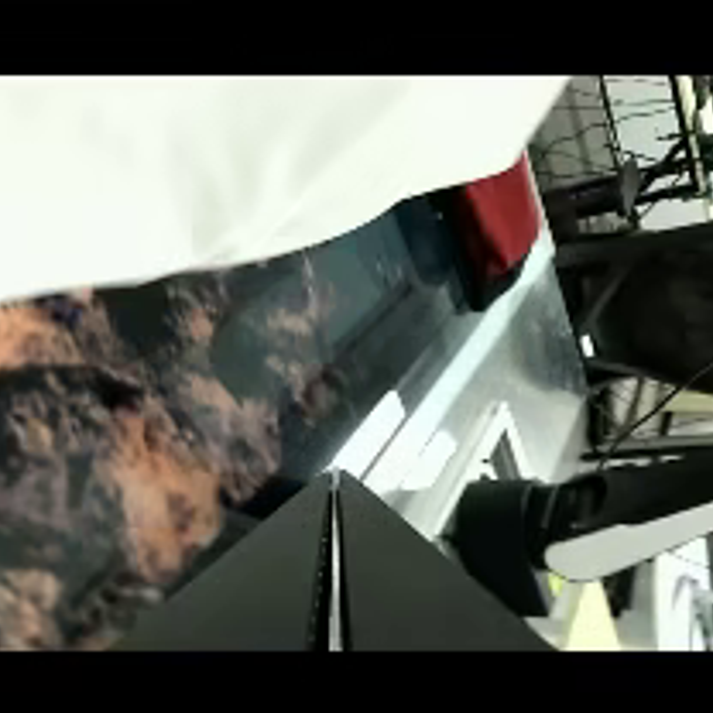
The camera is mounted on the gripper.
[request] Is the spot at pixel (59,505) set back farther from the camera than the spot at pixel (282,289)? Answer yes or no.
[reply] No
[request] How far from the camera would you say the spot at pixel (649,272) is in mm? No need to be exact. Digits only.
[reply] 1980
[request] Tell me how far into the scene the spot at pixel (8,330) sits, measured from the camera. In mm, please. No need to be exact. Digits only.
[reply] 486
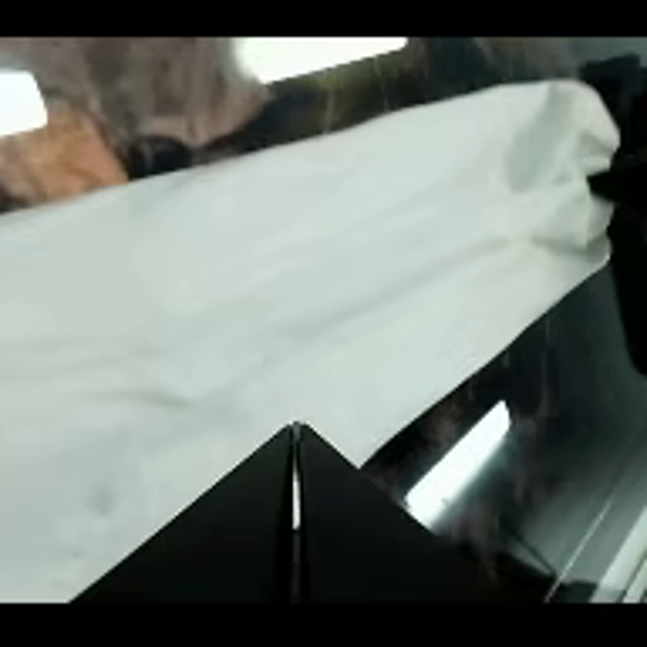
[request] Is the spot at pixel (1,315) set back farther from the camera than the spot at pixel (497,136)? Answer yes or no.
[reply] No
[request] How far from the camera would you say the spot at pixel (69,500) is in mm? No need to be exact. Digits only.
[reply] 350
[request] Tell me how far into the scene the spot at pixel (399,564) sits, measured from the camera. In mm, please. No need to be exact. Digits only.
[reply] 115
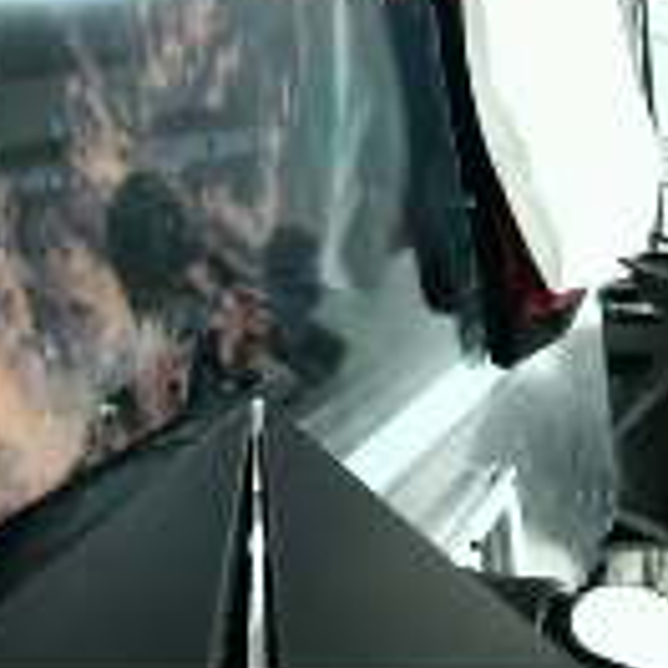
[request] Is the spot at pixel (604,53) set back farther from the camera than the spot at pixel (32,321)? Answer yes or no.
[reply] Yes
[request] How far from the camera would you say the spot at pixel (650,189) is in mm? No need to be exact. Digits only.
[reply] 961
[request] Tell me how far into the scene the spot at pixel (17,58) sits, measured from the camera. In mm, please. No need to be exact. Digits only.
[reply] 493
